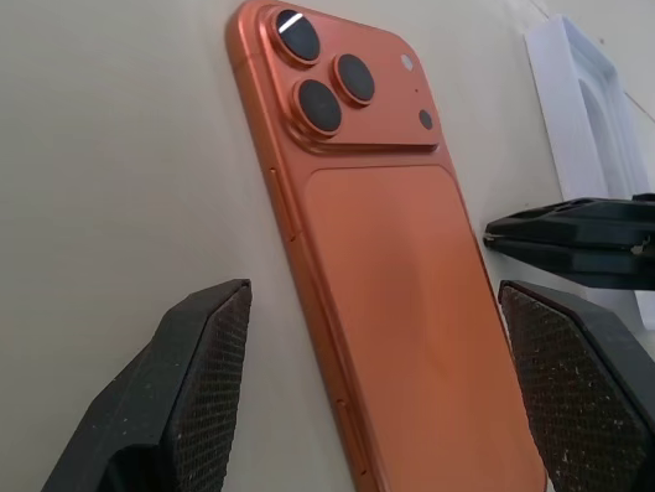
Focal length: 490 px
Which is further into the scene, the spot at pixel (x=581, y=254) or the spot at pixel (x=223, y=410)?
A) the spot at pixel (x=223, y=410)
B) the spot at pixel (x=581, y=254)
B) the spot at pixel (x=581, y=254)
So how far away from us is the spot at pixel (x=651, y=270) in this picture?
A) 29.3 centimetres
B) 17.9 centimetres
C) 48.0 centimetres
B) 17.9 centimetres
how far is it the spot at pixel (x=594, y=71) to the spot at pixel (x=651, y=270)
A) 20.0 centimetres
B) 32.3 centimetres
A) 20.0 centimetres
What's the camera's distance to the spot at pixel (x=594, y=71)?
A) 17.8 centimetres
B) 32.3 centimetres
B) 32.3 centimetres
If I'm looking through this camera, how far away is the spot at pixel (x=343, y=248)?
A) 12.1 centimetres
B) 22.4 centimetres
A) 12.1 centimetres
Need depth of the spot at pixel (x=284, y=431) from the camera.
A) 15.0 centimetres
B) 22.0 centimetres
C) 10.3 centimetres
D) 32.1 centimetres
C) 10.3 centimetres
